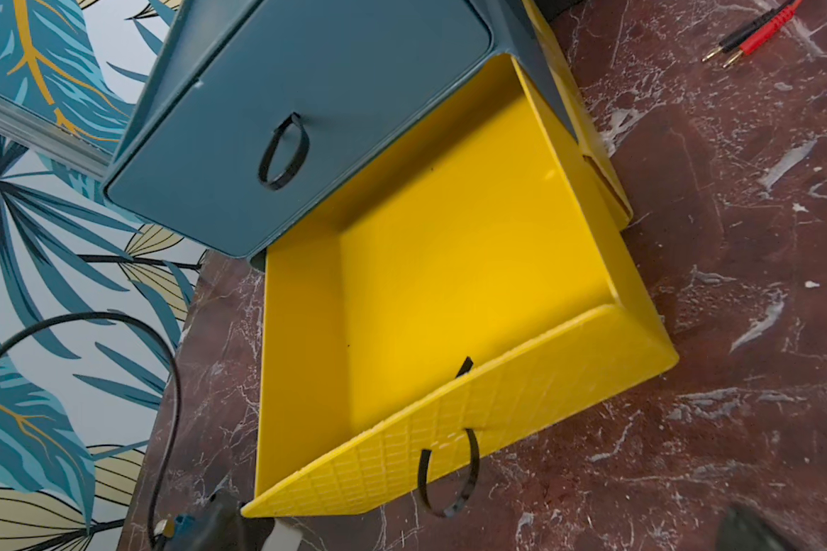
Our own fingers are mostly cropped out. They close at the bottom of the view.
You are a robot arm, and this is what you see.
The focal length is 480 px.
Which way should the end effector shift to line up with the drawer at (461, 259), left or right? left
Quick check: fingertips to the drawer at (461, 259), along the approach axis, how far? In centimetres, please. Roughly is fine. 18
